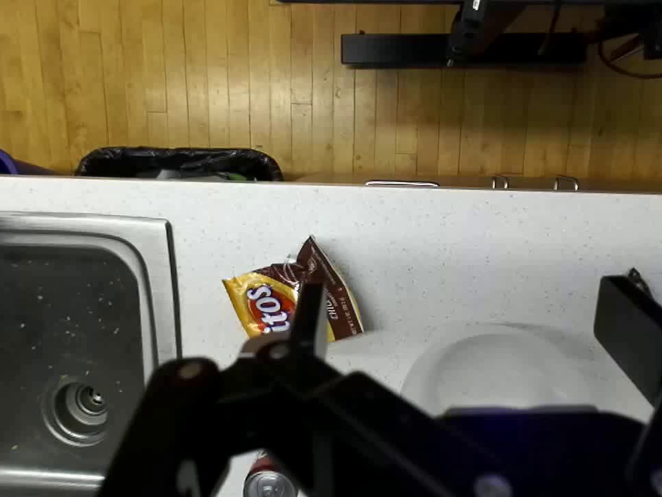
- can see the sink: YES
